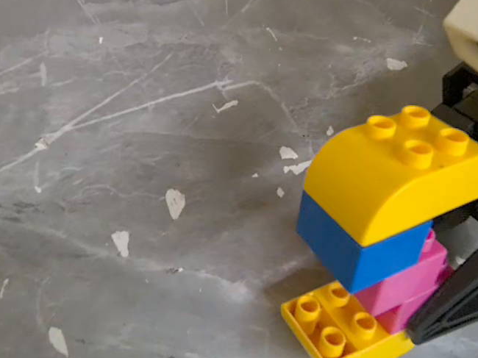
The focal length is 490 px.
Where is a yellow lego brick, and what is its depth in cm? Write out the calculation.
Position in the image: (398, 170)
Opposite edges: (318, 204), (469, 138)
Apparent size = √((469 − 318)² + (204 − 138)²) = 165 px
True size ≈ 5.3 cm
Distance = focal length × true size ÷ apparent size = 490 × 5.3 ÷ 165 = 15.7 cm
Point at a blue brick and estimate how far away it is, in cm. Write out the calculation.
Position in the image: (359, 265)
Opposite edges: (300, 235), (415, 263)
Apparent size = √((415 − 300)² + (263 − 235)²) = 118 px
True size ≈ 4.1 cm
Distance = focal length × true size ÷ apparent size = 490 × 4.1 ÷ 118 = 17.0 cm
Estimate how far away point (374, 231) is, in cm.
15.7
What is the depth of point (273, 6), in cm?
29.1
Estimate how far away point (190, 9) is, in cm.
27.1
